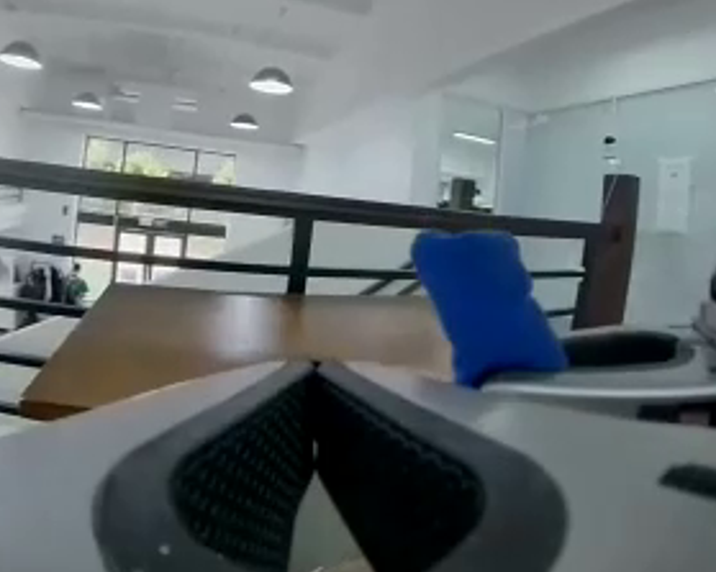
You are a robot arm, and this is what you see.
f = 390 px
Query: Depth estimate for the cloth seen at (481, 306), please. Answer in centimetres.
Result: 16.0 cm
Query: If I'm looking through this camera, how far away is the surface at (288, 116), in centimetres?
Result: 572.3 cm
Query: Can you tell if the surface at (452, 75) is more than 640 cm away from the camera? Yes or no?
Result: no
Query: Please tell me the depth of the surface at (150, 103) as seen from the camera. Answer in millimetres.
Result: 5095 mm
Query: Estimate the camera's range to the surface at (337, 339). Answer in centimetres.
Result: 81.1 cm
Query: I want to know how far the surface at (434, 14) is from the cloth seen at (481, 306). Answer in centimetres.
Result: 381.7 cm
